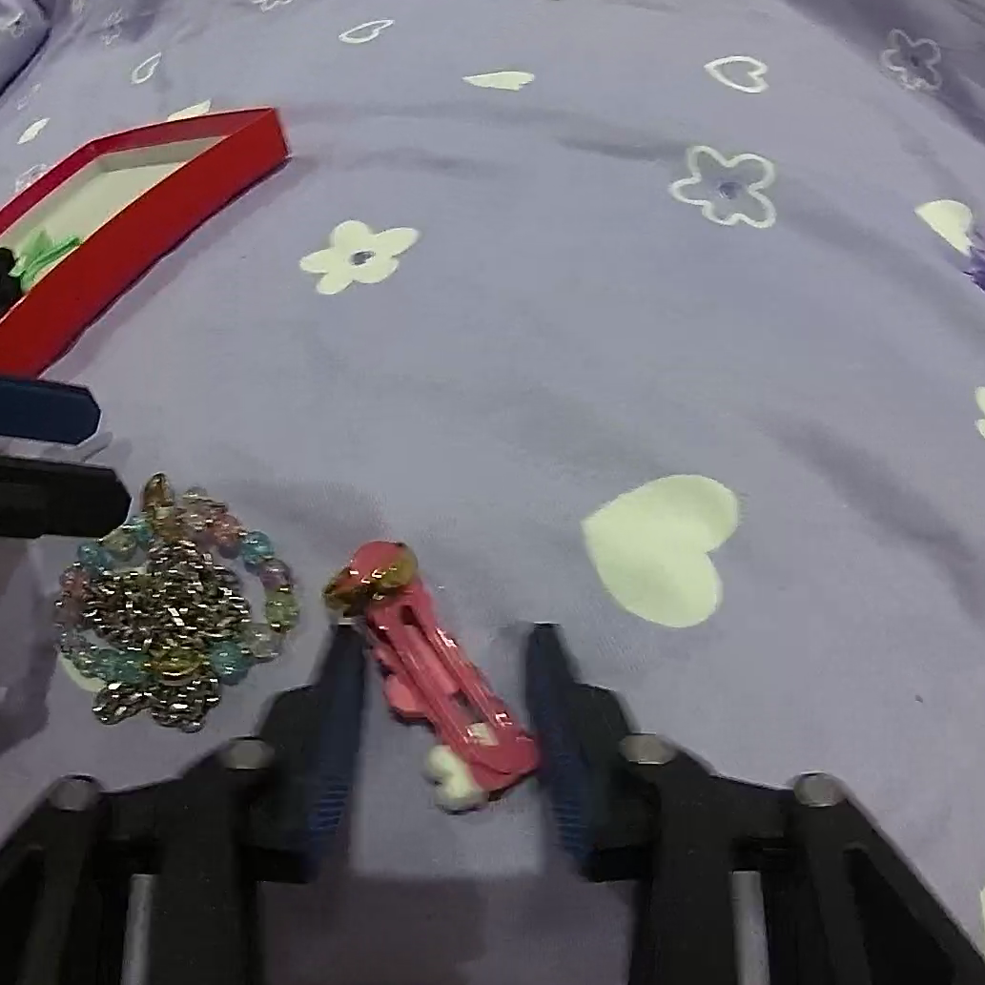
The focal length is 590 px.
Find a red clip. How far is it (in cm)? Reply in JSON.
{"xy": [429, 678], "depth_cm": 11.4}
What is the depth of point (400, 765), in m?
0.110
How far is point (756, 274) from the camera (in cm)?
16.8
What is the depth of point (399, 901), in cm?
9.3
